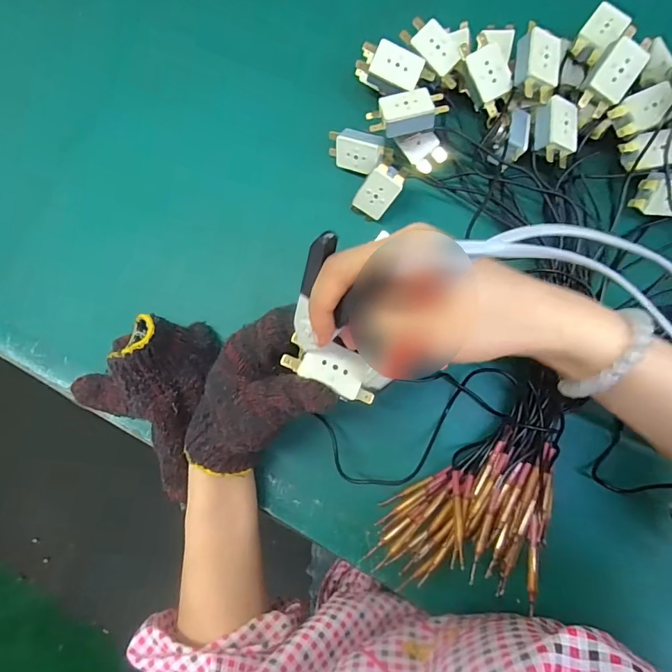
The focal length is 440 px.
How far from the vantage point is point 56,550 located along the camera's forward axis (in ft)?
3.696

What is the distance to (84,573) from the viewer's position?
1138 mm

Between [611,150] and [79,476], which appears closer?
[611,150]

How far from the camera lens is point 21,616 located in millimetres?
1106

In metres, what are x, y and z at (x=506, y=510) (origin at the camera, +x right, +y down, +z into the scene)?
(0.120, 0.123, 0.310)

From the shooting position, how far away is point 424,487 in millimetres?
339

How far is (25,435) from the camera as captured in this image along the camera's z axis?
105.8 cm

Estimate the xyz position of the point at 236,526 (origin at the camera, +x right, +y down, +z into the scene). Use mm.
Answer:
(-73, 140, 323)

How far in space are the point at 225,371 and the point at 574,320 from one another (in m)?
0.206

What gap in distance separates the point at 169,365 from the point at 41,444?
3.229ft

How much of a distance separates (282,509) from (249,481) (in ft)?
0.154

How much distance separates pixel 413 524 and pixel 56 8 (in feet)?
1.978

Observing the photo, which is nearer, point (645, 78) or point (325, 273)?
point (325, 273)

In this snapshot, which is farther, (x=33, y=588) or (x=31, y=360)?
(x=33, y=588)

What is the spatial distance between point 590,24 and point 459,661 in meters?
0.441

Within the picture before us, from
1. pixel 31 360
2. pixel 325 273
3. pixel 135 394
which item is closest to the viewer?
pixel 325 273

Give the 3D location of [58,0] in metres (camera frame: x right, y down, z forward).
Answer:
(-0.286, -0.346, 0.453)

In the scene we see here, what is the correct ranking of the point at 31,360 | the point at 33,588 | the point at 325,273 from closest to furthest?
1. the point at 325,273
2. the point at 31,360
3. the point at 33,588

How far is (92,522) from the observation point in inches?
45.16

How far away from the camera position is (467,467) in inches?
12.98

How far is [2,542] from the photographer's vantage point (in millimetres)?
1091

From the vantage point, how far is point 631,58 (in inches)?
12.48

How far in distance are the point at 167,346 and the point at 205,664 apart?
0.216 m
